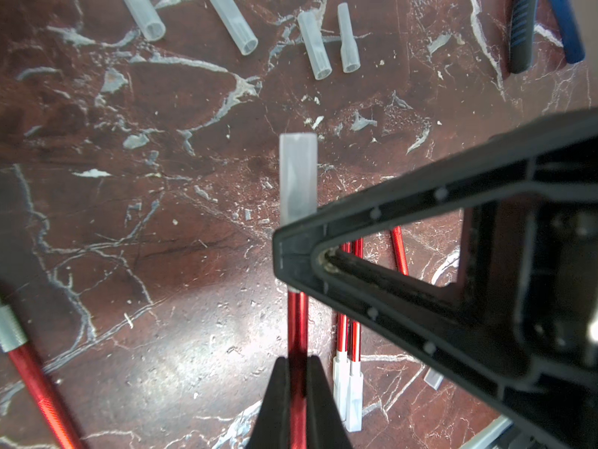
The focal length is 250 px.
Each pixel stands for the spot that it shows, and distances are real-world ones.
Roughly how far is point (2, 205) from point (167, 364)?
0.377 ft

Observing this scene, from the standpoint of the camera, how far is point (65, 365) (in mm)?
133

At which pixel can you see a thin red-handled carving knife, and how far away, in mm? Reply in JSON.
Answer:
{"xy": [297, 322], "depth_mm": 83}

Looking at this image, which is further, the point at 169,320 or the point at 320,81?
the point at 320,81

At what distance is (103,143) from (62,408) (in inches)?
5.37

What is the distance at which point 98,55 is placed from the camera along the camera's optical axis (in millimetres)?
135

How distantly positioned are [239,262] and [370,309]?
0.113 meters

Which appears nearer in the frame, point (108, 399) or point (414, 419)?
point (108, 399)

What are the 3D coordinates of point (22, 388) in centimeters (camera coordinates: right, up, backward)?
(-14.3, -7.9, -12.7)

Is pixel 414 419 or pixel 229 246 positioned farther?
pixel 414 419

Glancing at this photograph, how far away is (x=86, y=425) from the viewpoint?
0.450 feet

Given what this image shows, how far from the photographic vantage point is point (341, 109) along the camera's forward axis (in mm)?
192

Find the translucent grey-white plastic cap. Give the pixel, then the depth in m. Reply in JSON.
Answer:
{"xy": [298, 174], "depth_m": 0.080}

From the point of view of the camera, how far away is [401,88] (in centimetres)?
21.4

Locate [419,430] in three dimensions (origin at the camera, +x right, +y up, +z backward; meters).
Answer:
(0.110, -0.176, -0.230)

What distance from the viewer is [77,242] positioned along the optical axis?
133mm

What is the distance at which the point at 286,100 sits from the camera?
6.93 inches

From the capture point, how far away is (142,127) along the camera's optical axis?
14.4cm
